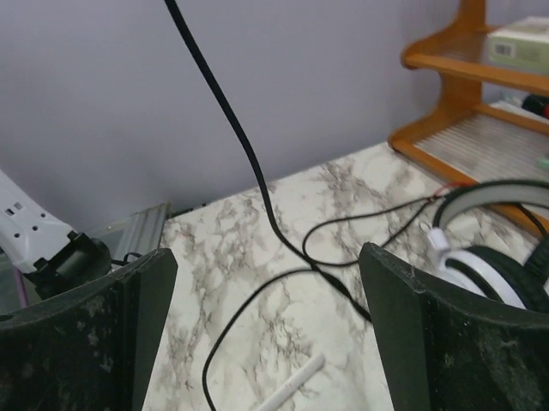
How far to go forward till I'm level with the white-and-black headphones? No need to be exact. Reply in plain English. Moving straight along its axis, the tool tip reaches the level of the white-and-black headphones after 6 centimeters.
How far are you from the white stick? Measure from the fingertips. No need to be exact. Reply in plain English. Right now, the white stick is 24 centimeters from the gripper tips.
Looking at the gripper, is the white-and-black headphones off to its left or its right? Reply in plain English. To center on the white-and-black headphones, the arm must translate right.
